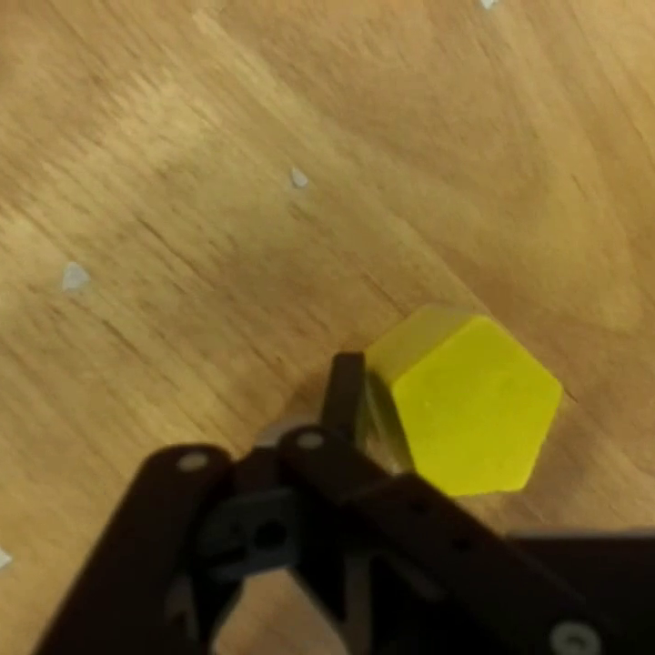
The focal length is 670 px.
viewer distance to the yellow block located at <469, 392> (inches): 5.9
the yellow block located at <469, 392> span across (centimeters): 5.0
